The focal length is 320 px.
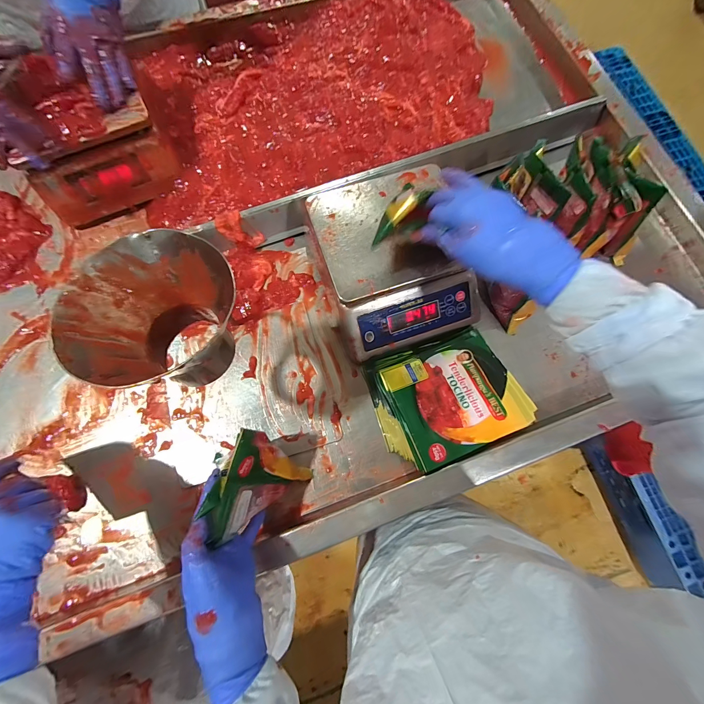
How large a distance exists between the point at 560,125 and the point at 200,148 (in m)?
0.748

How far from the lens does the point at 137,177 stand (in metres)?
0.551

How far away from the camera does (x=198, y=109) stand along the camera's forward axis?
623 mm

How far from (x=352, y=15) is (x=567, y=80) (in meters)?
0.498

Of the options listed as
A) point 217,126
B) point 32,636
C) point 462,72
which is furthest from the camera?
point 462,72

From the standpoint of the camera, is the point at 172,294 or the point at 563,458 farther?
the point at 563,458

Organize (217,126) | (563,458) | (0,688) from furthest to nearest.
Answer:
(563,458) > (217,126) > (0,688)

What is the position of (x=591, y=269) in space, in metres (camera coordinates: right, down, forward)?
(0.219, -0.075, 0.300)

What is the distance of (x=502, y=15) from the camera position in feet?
2.598

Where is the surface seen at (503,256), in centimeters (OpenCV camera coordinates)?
(15.0, -9.4, 32.2)

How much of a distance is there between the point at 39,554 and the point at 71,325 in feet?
0.696

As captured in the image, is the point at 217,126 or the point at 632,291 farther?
the point at 217,126

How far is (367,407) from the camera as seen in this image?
0.515m

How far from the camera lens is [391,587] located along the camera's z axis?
301 mm

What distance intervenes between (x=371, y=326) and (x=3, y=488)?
444 millimetres

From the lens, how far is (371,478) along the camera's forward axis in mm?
482

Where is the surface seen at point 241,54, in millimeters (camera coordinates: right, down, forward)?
(-240, -644, 684)

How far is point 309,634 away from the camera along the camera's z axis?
41.91 inches

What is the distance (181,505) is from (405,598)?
1.146 ft

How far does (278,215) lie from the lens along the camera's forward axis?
0.571 m

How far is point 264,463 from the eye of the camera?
40.0 cm

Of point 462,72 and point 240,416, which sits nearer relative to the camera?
point 240,416

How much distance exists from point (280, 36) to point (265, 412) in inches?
31.83
